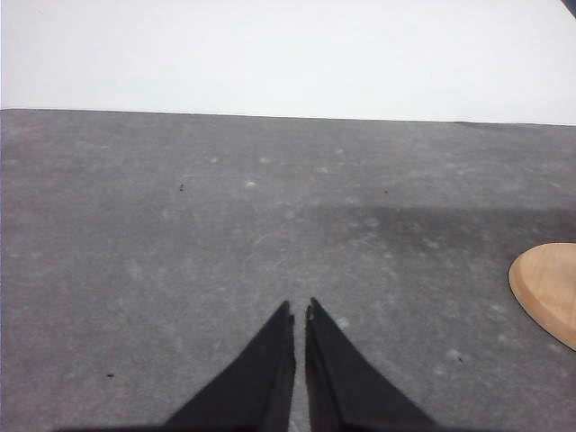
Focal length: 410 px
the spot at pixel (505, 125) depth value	74.7 cm
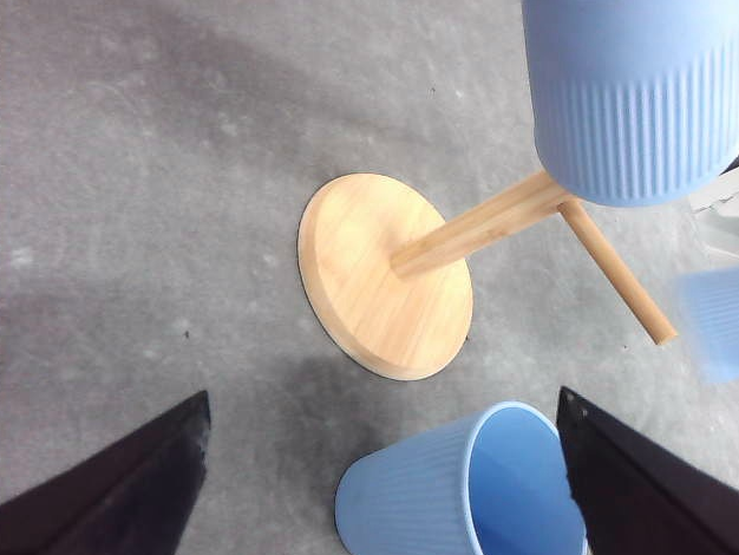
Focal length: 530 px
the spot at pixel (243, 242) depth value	31.9 cm
